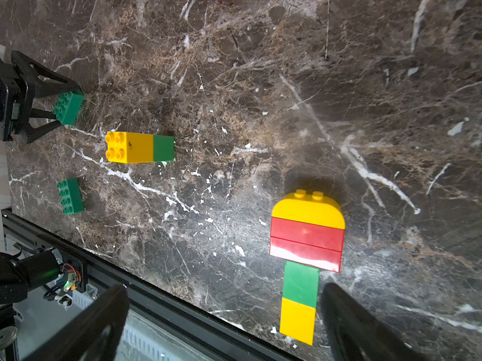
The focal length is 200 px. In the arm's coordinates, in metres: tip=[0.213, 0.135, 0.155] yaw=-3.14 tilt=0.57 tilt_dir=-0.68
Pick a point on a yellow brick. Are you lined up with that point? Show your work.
Yellow brick: at (298, 315)
Spot straight below the gripper: (279, 222)
Offset right in the image ≈ 0.022 m
Offset up in the image ≈ -0.086 m
Image right, in the arm's axes = (cos(yaw), sin(yaw)) = (cos(-3.14), sin(-3.14)) = (-1.000, -0.002)
Image up, in the arm's axes = (-sin(yaw), cos(yaw)) = (0.002, -1.000)
Move = offset right × image right + offset up × image up = 0.022 × (-1.000, -0.002) + (-0.086) × (0.002, -1.000) = (-0.022, 0.086) m
Target = tip + move = (0.213, 0.135) + (-0.022, 0.086) = (0.191, 0.221) m
Length of the move = √((-0.022)² + 0.086²) = 0.089 m
Lined up (within 0.02 m)? 0.089 ≥ 0.02, so no
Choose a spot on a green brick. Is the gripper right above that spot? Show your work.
Green brick: at (300, 275)
Spot straight below the gripper: (279, 222)
Offset right in the image ≈ 0.022 m
Offset up in the image ≈ -0.046 m
Image right, in the arm's axes = (cos(yaw), sin(yaw)) = (cos(-3.14), sin(-3.14)) = (-1.000, -0.002)
Image up, in the arm's axes = (-sin(yaw), cos(yaw)) = (0.002, -1.000)
Move = offset right × image right + offset up × image up = 0.022 × (-1.000, -0.002) + (-0.046) × (0.002, -1.000) = (-0.022, 0.046) m
Target = tip + move = (0.213, 0.135) + (-0.022, 0.046) = (0.191, 0.181) m
Length of the move = √((-0.022)² + 0.046²) = 0.051 m
Lined up (within 0.02 m)? 0.051 ≥ 0.02, so no
